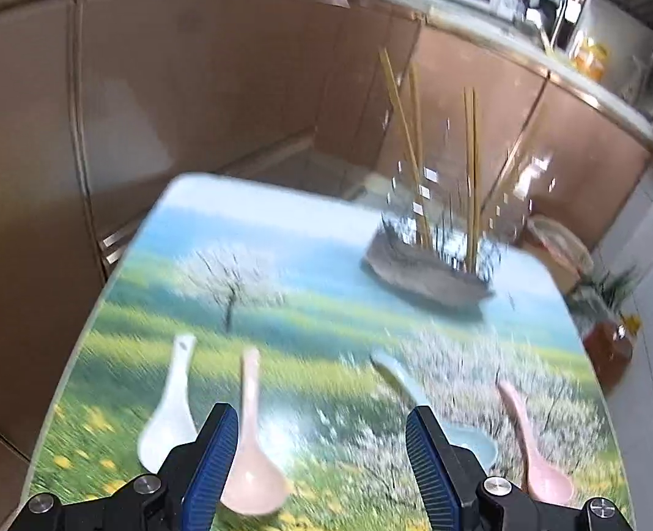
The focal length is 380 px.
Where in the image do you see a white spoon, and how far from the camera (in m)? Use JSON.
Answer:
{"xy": [169, 416], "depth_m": 0.240}

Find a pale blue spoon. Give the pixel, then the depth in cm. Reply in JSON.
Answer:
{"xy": [408, 383], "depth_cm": 33.0}

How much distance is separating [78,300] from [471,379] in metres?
0.49

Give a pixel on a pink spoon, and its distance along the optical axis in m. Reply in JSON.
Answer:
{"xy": [252, 465], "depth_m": 0.229}

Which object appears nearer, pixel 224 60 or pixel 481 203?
pixel 481 203

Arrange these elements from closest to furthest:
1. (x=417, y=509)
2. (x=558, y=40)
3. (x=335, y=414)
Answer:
1. (x=417, y=509)
2. (x=335, y=414)
3. (x=558, y=40)

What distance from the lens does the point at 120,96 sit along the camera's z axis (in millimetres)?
342

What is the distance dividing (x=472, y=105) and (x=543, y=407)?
0.34m

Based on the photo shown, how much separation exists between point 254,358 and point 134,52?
1.140ft

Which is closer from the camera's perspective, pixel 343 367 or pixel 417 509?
pixel 417 509

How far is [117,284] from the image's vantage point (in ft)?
1.09

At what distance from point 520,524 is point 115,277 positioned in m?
0.38

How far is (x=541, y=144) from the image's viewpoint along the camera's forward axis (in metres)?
1.10

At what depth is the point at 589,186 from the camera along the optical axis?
107.5 cm

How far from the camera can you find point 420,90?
4.012ft

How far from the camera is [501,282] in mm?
493

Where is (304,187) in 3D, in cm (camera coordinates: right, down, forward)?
(-5.7, -20.2, 96.0)

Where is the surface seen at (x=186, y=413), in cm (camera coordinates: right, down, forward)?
(-10.4, 10.7, 24.7)

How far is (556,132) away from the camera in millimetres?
1052

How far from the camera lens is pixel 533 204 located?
122.7cm
